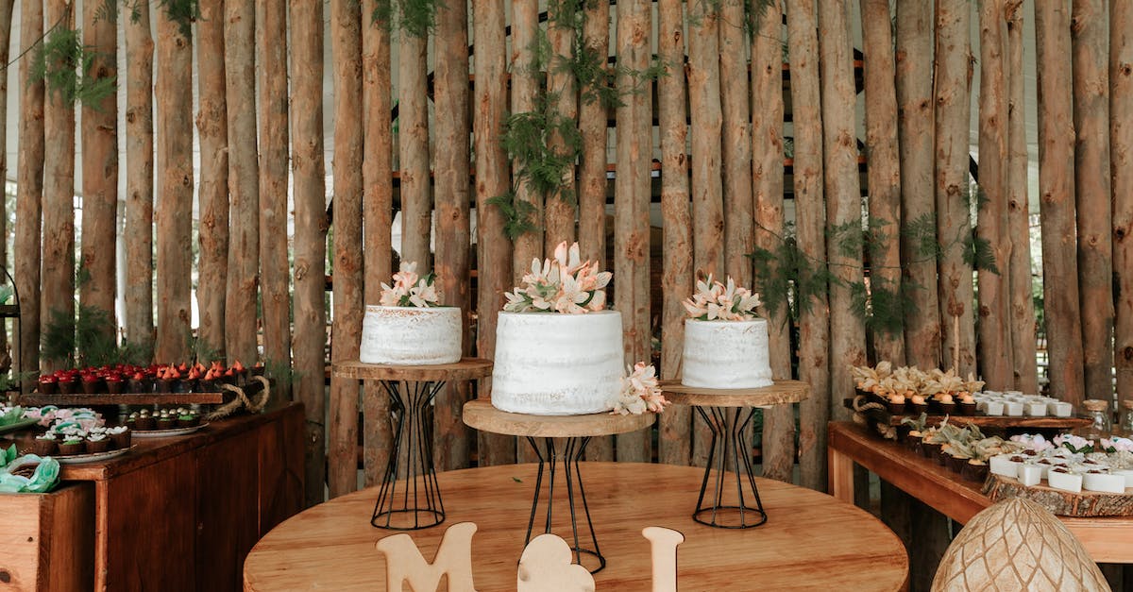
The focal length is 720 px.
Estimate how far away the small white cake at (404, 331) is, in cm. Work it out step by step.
Opposite edges: (361, 334), (462, 336)
Physical span ≈ 28.8 cm
Apparent span = sqrt((462 - 361)^2 + (336 - 334)^2) = 101 px
Depth = focal length * physical span / apparent span = 720 * 28.8 / 101 = 205.3 cm
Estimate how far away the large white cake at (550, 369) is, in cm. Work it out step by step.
Opposite edges: (492, 369), (626, 370)
Physical span ≈ 29.8 cm
Apparent span = sqrt((626 - 492)^2 + (370 - 369)^2) = 134 px
Depth = focal length * physical span / apparent span = 720 * 29.8 / 134 = 160.1 cm
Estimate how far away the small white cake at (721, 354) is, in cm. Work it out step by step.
Opposite edges: (682, 353), (769, 354)
Physical span ≈ 23.8 cm
Apparent span = sqrt((769 - 682)^2 + (354 - 353)^2) = 87 px
Depth = focal length * physical span / apparent span = 720 * 23.8 / 87 = 197.0 cm
